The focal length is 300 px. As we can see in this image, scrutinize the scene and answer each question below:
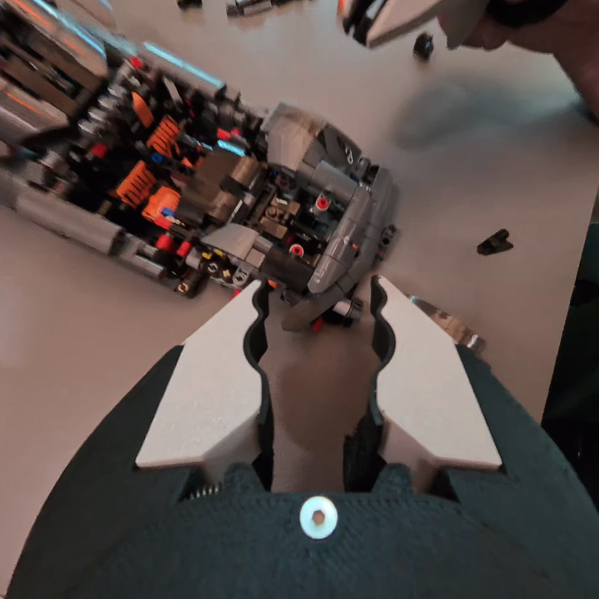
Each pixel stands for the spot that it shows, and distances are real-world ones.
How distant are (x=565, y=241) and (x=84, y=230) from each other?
0.297 meters

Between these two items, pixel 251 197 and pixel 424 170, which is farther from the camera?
pixel 424 170

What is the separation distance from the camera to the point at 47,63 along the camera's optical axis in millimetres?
150

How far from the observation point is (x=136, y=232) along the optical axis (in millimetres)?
187

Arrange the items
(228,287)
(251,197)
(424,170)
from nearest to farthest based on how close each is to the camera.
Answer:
(251,197)
(228,287)
(424,170)

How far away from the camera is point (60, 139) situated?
0.522 ft

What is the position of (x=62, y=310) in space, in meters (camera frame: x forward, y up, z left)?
(0.189, -0.007, 0.140)

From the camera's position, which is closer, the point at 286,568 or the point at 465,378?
the point at 286,568

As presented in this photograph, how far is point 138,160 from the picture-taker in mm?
181

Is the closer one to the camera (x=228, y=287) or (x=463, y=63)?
(x=228, y=287)

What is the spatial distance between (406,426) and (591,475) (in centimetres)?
19.9

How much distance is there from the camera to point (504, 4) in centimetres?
13.2

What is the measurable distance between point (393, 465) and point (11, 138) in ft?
0.676

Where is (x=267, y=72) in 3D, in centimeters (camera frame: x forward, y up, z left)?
(23.8, 17.3, 2.3)

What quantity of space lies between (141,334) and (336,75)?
0.238 m

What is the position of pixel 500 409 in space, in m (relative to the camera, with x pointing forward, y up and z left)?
(0.067, -0.027, -0.049)

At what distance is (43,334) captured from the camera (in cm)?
18.6

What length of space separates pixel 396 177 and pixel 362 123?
0.051 m

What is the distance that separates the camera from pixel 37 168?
0.152 m

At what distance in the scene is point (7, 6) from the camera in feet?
0.471

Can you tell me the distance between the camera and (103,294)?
0.630 feet

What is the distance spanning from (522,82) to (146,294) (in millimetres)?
330

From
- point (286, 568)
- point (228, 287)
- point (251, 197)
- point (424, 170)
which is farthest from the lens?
point (424, 170)
